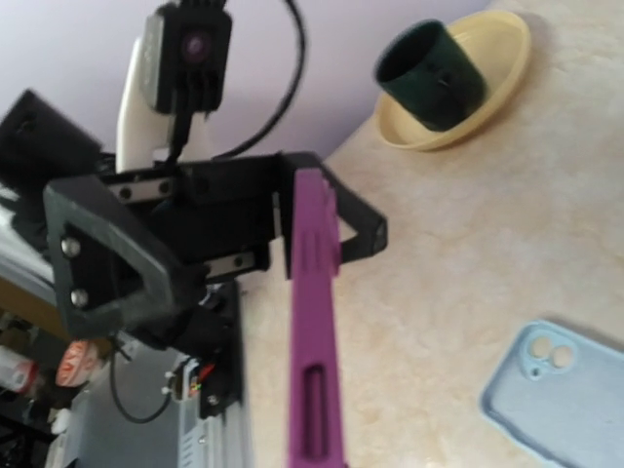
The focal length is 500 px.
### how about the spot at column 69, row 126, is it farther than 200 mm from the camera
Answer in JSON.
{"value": true}

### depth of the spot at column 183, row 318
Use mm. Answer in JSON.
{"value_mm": 556}

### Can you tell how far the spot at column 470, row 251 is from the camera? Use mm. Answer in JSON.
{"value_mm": 401}

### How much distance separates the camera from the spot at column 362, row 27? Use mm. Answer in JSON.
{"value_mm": 627}

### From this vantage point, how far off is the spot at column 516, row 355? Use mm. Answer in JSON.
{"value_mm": 317}

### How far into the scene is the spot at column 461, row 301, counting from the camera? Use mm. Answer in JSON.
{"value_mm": 379}

